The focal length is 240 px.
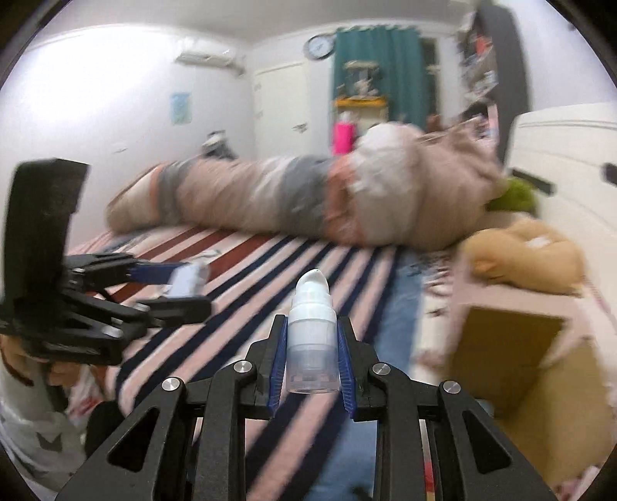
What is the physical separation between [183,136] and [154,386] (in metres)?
2.856

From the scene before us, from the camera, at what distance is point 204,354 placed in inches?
13.81

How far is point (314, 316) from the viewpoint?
11.0cm

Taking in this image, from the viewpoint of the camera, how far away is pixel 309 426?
0.250 m

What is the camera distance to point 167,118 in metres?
1.956

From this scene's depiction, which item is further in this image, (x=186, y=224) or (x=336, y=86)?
(x=336, y=86)

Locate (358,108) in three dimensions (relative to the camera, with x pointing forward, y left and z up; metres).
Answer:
(2.387, -0.605, 1.861)

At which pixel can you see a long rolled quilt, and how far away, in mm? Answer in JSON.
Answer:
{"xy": [270, 193], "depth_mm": 687}

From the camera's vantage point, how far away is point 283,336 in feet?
0.335

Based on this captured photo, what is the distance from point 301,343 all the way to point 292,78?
3.662 meters

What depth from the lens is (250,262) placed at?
0.632 meters

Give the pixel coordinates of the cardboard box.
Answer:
[513,347]

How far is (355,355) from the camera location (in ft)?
0.287

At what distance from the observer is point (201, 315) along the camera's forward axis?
13.6 centimetres

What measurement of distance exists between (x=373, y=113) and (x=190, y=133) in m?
2.208

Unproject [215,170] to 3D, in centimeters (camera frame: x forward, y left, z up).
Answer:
(76.2, 33.3, 33.4)

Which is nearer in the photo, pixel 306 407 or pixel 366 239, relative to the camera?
pixel 306 407

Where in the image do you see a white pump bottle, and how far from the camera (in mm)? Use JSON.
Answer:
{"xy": [312, 335], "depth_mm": 103}

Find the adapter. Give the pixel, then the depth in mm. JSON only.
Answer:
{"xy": [187, 283], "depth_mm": 163}

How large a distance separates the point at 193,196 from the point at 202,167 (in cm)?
11.7

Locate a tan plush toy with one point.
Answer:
(528, 254)

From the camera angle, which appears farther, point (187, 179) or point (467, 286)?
point (187, 179)
